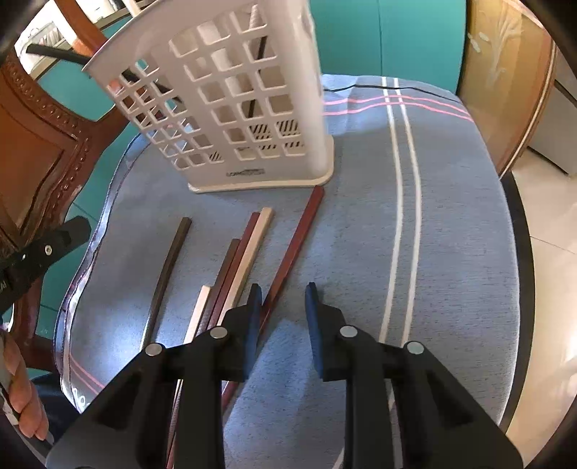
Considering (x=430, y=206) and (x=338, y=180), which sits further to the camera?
(x=338, y=180)

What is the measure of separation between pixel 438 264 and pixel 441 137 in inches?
4.99

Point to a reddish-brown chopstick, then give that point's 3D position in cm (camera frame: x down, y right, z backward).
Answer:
[296, 245], at (0.8, 0.7, -14.9)

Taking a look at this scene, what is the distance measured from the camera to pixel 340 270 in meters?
0.141

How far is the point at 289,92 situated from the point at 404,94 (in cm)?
18.2

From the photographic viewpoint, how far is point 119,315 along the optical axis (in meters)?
0.161

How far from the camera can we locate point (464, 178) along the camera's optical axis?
13.7 cm

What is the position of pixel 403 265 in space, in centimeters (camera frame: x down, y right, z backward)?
(2.1, 7.7, -13.0)

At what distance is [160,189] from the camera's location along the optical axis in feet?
0.721

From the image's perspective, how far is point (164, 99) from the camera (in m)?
0.098

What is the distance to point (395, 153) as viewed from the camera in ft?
0.540

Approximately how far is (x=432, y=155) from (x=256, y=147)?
149 millimetres

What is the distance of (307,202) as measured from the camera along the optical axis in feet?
0.536

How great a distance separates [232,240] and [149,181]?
0.165 meters

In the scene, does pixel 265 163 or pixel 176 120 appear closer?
pixel 176 120

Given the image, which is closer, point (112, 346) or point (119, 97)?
point (119, 97)

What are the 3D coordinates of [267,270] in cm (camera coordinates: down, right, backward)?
(2.4, -1.2, -15.0)

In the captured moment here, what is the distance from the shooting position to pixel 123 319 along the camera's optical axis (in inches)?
6.23
